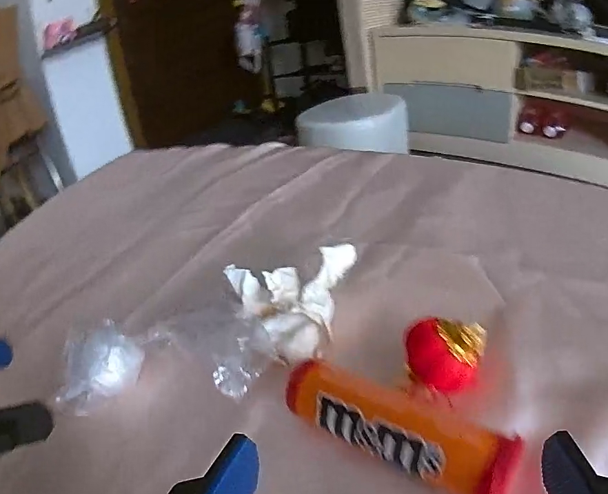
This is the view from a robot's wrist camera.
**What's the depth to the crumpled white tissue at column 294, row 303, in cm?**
22.1cm from the camera.

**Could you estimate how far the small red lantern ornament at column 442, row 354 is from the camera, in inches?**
It's 6.4in away.

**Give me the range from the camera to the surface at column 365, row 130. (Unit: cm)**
About 111.7cm from the camera.

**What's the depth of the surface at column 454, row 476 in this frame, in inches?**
4.7in or so.

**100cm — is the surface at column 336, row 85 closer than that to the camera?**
no

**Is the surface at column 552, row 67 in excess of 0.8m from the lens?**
yes

